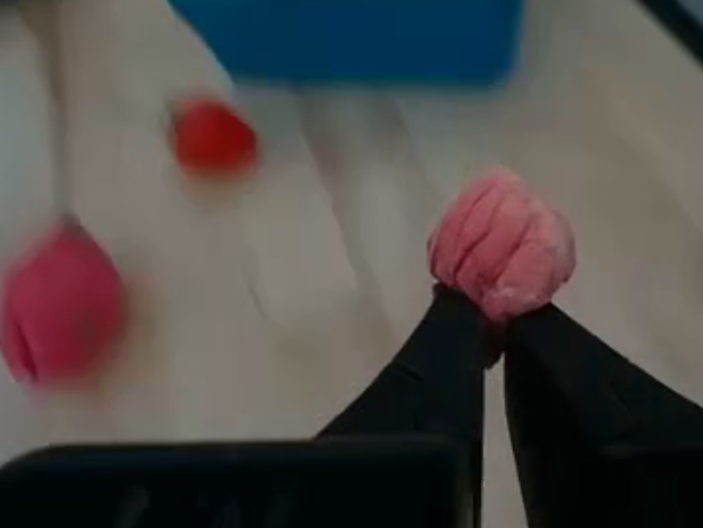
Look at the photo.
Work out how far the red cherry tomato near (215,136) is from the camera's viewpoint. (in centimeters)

32.1

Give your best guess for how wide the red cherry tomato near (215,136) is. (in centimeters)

4.1

